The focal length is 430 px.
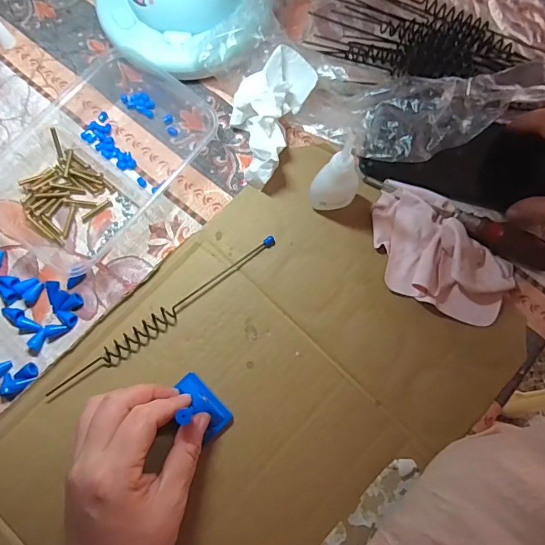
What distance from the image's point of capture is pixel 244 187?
0.35 meters

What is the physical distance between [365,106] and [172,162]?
0.16 m

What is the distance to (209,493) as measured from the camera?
0.29 metres

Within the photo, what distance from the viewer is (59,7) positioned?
1.308 ft

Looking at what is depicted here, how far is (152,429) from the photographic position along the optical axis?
0.816ft

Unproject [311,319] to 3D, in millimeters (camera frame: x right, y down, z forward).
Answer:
(29, 36, 322)

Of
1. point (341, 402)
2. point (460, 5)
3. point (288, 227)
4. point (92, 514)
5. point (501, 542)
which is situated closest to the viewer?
point (501, 542)

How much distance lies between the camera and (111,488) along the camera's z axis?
227 millimetres

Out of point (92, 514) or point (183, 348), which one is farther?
point (183, 348)

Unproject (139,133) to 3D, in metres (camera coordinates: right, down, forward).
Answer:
(-0.110, -0.115, 0.362)

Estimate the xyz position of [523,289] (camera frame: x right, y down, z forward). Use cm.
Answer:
(19.4, 1.4, 33.1)

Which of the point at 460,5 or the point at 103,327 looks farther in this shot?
the point at 460,5

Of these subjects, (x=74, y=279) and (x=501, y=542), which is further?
(x=74, y=279)

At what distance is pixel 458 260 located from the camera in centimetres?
31.2

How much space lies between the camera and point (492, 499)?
0.728 ft

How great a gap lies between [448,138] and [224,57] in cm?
18.5

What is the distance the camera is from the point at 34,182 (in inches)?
13.44

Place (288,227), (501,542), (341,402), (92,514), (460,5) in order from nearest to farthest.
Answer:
1. (501,542)
2. (92,514)
3. (341,402)
4. (288,227)
5. (460,5)

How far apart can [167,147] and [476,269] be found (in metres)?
0.26

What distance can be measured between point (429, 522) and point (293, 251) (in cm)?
19.9

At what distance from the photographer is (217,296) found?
1.064ft

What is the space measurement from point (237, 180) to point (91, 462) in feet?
0.74

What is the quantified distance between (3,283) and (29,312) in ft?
0.10
